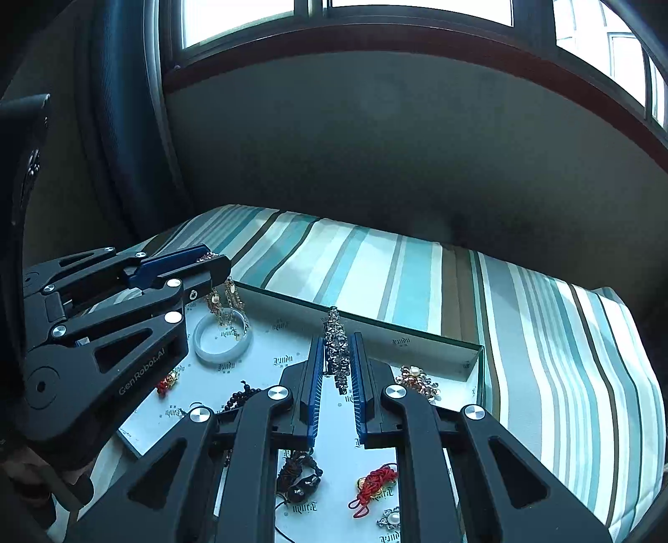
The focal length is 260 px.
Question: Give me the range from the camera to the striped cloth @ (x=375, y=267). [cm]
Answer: 33.7

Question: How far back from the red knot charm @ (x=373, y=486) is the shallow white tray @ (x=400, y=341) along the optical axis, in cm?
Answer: 8.9

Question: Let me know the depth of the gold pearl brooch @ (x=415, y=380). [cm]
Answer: 20.1

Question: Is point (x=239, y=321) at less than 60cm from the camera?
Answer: Yes.

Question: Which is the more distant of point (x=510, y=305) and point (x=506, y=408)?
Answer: point (x=510, y=305)

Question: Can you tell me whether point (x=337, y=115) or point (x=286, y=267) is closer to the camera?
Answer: point (x=286, y=267)

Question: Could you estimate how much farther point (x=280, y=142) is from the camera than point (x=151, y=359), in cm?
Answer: 53.9

